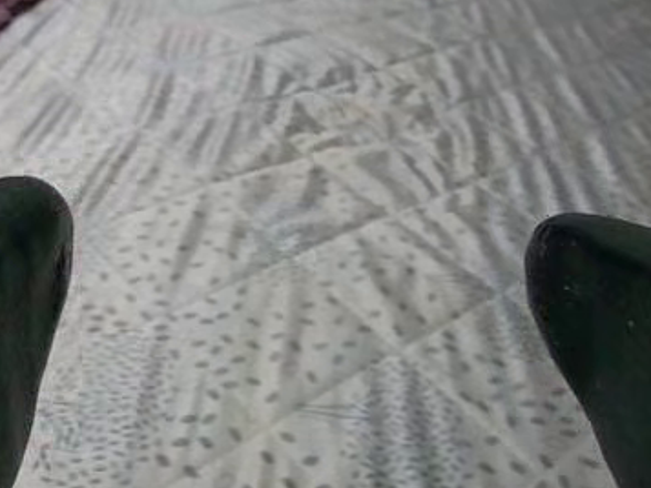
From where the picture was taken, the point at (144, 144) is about 0.55 m away.
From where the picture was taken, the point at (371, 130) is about 0.62 m away.
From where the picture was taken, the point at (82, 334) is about 0.40 m away.
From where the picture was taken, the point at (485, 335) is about 0.44 m away.
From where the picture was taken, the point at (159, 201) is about 0.50 m away.
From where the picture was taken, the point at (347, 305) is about 0.45 m away.
